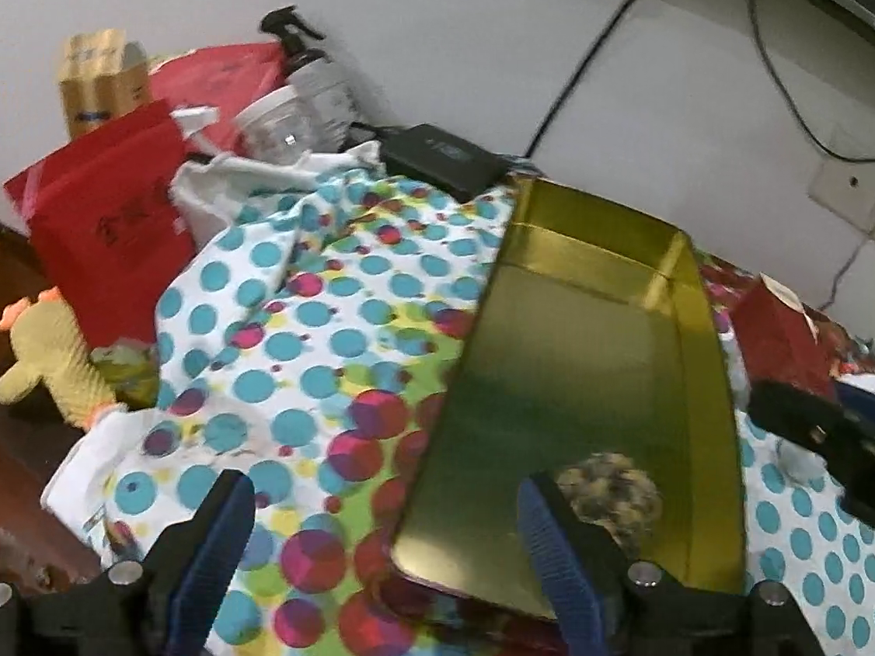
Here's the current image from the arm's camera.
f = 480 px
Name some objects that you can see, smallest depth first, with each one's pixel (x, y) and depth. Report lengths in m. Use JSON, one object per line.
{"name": "red box", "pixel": [776, 340], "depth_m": 0.145}
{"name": "brown fuzzy ball", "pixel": [607, 490], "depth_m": 0.168}
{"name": "red gift bag", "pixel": [102, 221], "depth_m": 0.298}
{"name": "gold metal tray", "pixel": [593, 331], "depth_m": 0.313}
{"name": "brown cardboard box", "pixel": [102, 77], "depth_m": 0.326}
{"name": "clear plastic jar", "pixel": [278, 128], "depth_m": 0.403}
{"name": "black power adapter", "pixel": [461, 168], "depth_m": 0.430}
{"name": "spray bottle", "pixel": [318, 80], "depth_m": 0.442}
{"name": "red gift bag", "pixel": [228, 78], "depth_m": 0.449}

